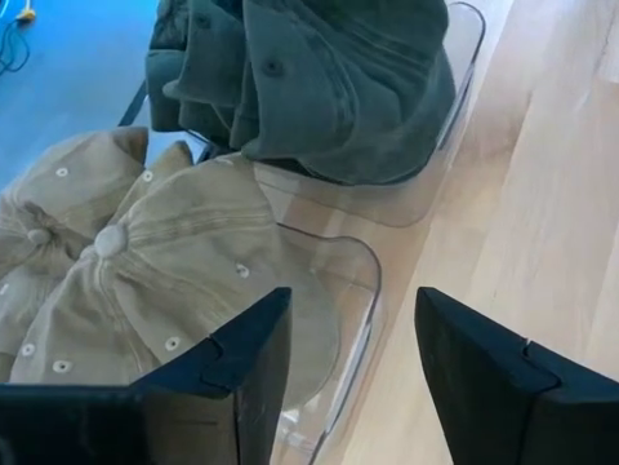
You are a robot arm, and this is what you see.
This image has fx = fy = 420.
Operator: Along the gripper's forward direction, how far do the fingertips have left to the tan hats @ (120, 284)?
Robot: 91 mm.
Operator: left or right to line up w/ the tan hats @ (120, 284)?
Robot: Left.
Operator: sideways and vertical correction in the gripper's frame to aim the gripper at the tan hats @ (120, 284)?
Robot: 109 mm to the left; 39 mm down.
